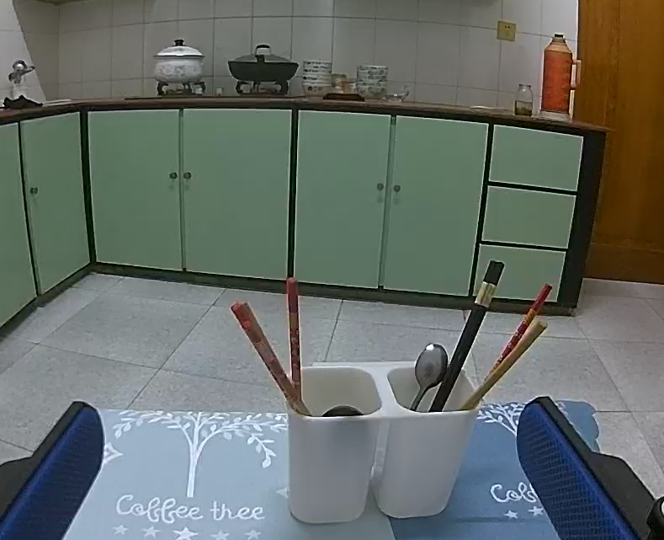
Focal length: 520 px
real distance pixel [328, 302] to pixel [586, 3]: 1.9 meters
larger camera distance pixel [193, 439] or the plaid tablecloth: plaid tablecloth not visible
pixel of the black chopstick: [464, 346]
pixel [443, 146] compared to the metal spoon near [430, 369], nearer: the metal spoon near [430, 369]
